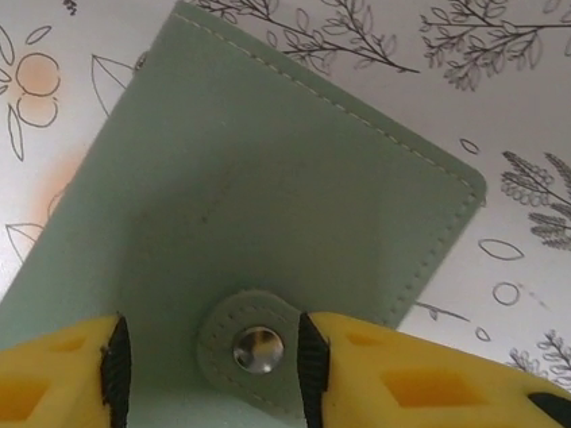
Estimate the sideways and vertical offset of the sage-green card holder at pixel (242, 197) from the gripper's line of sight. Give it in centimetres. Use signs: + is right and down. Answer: (+0.6, -1.7)
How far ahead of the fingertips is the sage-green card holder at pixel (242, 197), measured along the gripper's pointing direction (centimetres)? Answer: 2.0
